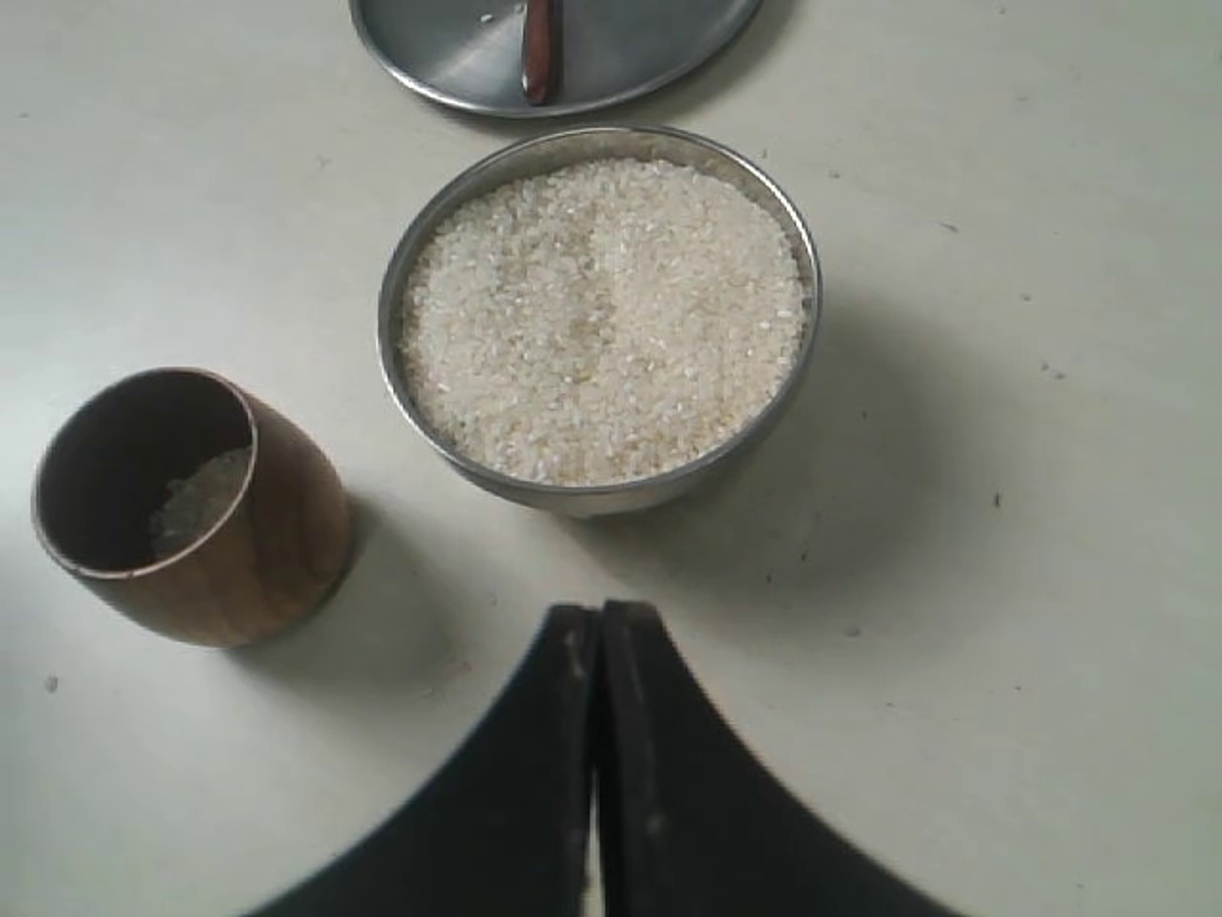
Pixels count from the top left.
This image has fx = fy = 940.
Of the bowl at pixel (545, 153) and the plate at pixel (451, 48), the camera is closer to the bowl.
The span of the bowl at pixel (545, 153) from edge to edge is 13.4 centimeters.
